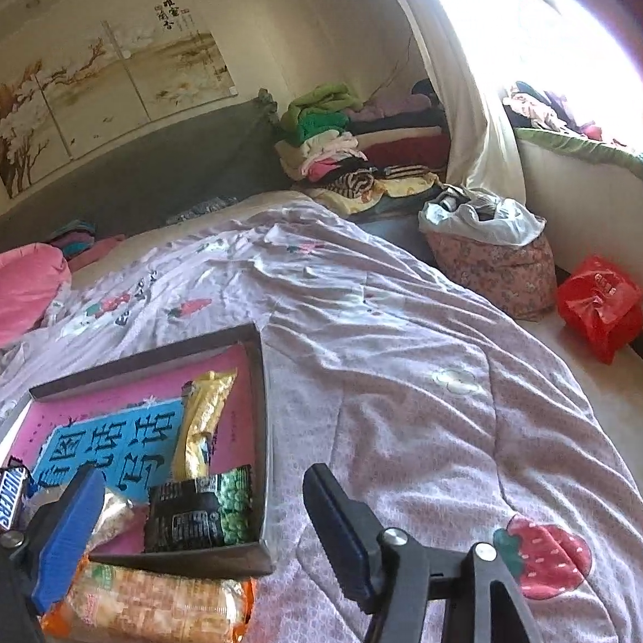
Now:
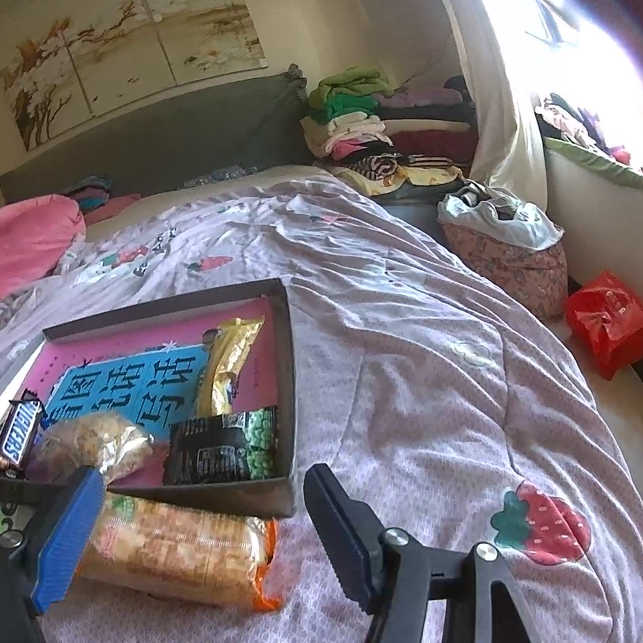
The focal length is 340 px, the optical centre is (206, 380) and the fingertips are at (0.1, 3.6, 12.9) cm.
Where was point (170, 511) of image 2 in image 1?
[147, 578]
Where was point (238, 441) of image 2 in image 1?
[211, 505]
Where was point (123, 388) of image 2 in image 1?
[107, 448]
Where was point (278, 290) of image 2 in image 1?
[253, 335]
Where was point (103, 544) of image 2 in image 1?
[85, 612]
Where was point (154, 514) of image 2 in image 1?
[132, 581]
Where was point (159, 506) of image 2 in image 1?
[137, 573]
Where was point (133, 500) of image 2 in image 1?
[112, 568]
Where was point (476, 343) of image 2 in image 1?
[460, 368]
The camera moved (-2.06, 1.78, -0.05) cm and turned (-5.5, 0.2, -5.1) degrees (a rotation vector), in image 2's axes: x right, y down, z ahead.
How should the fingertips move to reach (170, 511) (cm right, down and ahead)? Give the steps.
Same point in image 1: (147, 578)
Lens distortion: too large to triangulate
Depth ≈ 15.7 cm
Right of the camera ≈ -1.7 cm
Down from the camera ≈ 6.4 cm
Offset = (right, down, depth) − fingertips = (-1.7, 6.4, 15.7) − (0.1, 3.6, 12.9) = (-1.8, 2.8, 2.8) cm
Between the fingers? no
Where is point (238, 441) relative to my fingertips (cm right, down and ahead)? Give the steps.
Same point in image 1: (211, 505)
Lens distortion: small
Corrected for the turn = (211, 505) rotated by (5.5, -0.2, 5.1) degrees = (200, 469)
Disparity in x = 200 − 238 = -38 px
Pixels from centre = 200 − 206 = -6 px
Depth = (focal length × move right − pixels from centre × move ahead) ÷ disparity = (340 × (-2.06) − (-6) × (-0.05)) ÷ (-38) = (-700.4 − 0.3) ÷ (-38) = -700.7 ÷ (-38) = 18.4 cm
Right of the camera = (x − centre x) × depth ÷ focal length = (238 − 206) × 18.4 ÷ 340 = 1.7 cm
Down from the camera = (y − centre y) × depth ÷ focal length = (441 − 380) × 18.4 ÷ 340 = 3.3 cm
Offset = (right, down, depth) − fingertips = (1.7, 3.3, 18.4) − (0.1, 3.6, 12.9) = (1.6, -0.3, 5.5) cm
Between the fingers? no
